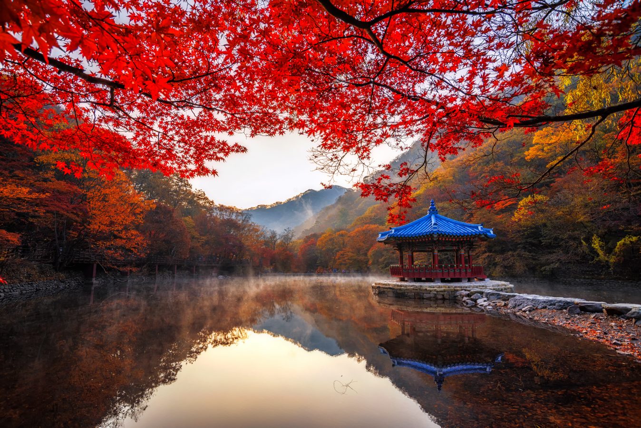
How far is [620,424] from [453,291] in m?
9.44

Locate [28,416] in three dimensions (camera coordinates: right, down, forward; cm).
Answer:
(-311, 215, 279)

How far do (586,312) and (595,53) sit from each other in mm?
7283

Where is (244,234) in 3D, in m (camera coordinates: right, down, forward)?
(-10.71, 2.90, 36.72)

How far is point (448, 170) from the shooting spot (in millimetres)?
30984

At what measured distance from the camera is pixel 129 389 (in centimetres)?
354

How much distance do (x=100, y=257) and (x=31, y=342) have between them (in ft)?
53.4

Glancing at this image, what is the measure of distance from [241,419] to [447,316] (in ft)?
23.1

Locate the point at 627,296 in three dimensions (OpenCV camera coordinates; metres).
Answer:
(13.35, 3.61, 11.38)

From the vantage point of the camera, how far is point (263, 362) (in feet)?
16.2

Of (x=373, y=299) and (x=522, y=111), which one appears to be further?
(x=373, y=299)

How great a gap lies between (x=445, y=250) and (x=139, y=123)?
1444cm

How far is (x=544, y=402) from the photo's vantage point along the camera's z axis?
9.70 feet

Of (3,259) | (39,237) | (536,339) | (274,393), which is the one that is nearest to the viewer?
(274,393)

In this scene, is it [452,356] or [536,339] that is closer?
[452,356]

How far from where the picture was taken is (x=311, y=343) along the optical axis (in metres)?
6.05

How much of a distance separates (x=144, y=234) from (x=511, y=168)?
31.3 metres

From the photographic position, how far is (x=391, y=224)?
29891 mm

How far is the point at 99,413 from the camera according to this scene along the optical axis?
2.95 metres

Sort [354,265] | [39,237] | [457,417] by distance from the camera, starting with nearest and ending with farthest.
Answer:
1. [457,417]
2. [39,237]
3. [354,265]

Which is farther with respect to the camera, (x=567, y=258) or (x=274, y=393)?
(x=567, y=258)

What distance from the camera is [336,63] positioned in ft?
13.6

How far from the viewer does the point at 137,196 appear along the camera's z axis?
18172 millimetres
